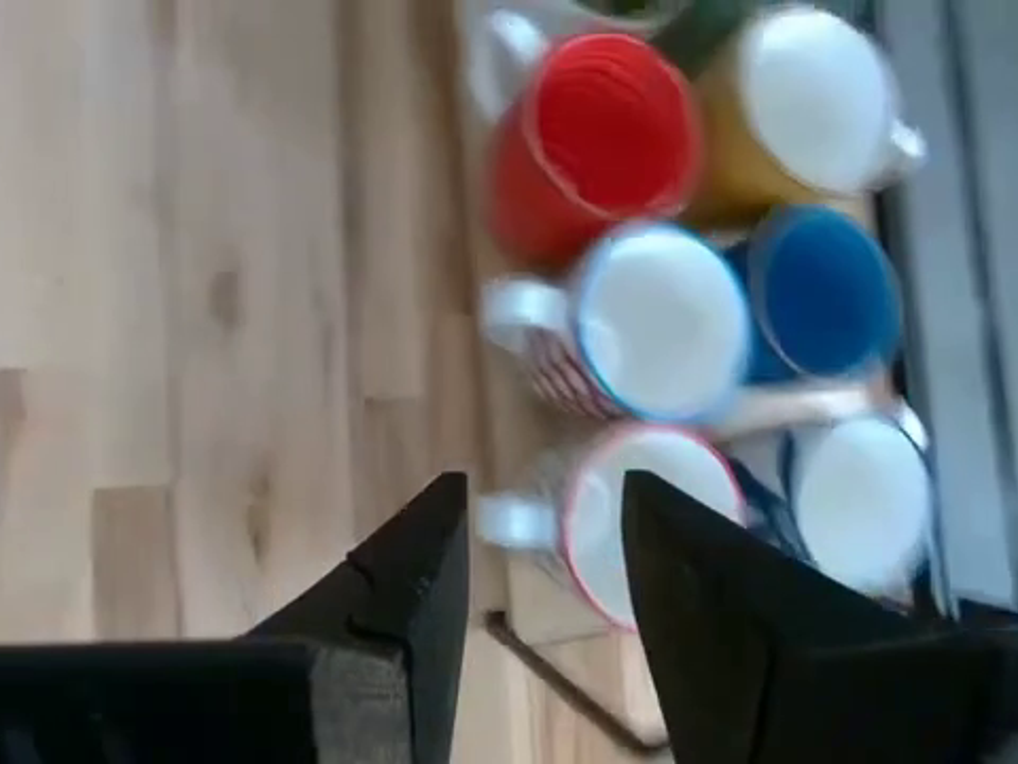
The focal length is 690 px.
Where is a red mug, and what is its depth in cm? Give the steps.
Location: (594, 151)
Endpoints: (489, 189), (689, 93)
Span in the image = √((689 − 489)² + (189 − 93)²) = 222 px
Physical span ≈ 9.9 cm
Distance = focal length × physical span / span in the image = 690 × 9.9 / 222 = 30.8 cm
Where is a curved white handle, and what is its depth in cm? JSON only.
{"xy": [510, 45], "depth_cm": 30.0}
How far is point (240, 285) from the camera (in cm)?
38.2
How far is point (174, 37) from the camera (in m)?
0.383
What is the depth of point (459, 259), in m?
0.424
